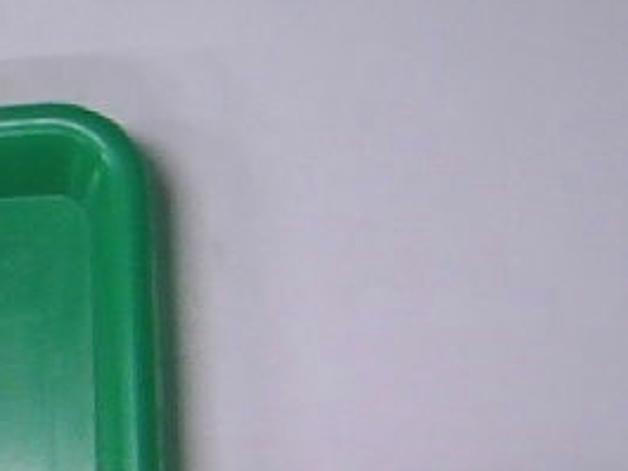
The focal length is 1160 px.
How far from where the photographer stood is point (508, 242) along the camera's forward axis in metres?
0.351

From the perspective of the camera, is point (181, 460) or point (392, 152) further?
point (392, 152)

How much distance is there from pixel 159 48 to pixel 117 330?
97mm

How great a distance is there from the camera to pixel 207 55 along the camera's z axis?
366mm

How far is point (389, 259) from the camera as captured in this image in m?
0.349

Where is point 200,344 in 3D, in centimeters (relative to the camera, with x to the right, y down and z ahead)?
(-3.3, 3.2, 34.0)

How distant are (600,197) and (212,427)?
0.133m

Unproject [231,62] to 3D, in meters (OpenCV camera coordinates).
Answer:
(-0.026, -0.054, 0.365)

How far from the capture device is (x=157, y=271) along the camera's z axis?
34.3 cm

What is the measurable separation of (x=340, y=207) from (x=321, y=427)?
67 mm

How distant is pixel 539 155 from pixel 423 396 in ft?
0.268

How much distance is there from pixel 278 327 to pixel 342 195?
1.78 inches

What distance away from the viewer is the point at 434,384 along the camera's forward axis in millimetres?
338

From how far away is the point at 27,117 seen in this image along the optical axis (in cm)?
33.0

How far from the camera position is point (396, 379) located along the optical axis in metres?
0.338

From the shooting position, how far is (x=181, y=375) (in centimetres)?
33.7

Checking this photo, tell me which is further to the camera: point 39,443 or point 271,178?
point 271,178

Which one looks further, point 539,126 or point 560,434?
point 539,126

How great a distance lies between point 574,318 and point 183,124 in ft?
0.424

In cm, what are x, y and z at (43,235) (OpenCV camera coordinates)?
(-8.2, 0.0, 34.9)

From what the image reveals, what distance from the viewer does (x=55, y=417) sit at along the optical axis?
33.3 centimetres
